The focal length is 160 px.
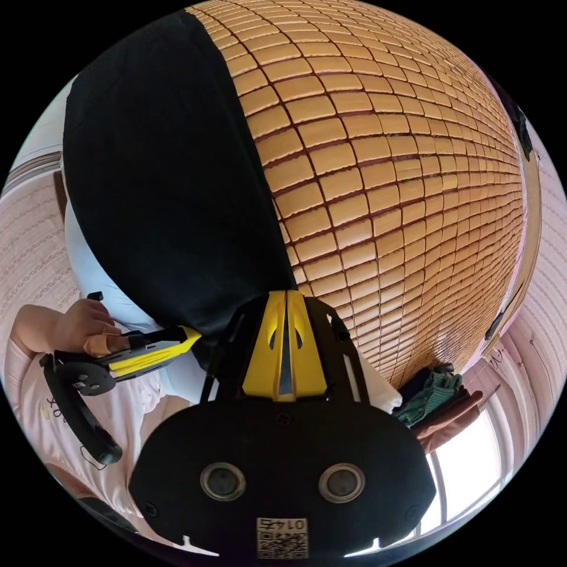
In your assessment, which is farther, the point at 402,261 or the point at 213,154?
the point at 402,261

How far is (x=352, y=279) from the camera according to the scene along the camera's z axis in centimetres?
17.8

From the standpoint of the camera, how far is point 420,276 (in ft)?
0.614

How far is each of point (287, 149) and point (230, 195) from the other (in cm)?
6.1

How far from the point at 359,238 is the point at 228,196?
128 millimetres

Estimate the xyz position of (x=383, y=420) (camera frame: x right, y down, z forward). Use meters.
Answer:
(0.034, 0.045, 0.040)

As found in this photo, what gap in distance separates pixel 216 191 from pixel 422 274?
26.6 centimetres

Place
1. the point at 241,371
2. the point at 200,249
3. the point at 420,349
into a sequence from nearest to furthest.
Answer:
the point at 241,371 < the point at 200,249 < the point at 420,349

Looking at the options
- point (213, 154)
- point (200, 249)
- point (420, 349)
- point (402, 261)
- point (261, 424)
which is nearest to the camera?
point (261, 424)

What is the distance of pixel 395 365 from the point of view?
0.989 ft

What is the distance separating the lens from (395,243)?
15.8 centimetres

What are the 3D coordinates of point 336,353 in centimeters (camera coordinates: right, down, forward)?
(2.4, 3.0, 7.1)

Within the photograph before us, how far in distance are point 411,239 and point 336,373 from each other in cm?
18.5

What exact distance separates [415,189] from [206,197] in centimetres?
20.8

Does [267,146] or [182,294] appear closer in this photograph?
[267,146]

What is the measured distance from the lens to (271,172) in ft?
0.385

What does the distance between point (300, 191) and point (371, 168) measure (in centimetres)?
7.3

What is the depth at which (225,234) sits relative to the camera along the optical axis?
133mm

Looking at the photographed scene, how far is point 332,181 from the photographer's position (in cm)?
12.2

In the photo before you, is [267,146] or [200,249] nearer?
[267,146]

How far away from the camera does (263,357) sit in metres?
0.070

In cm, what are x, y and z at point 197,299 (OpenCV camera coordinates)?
(-9.4, 1.1, 16.3)

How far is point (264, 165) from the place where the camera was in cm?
11.3
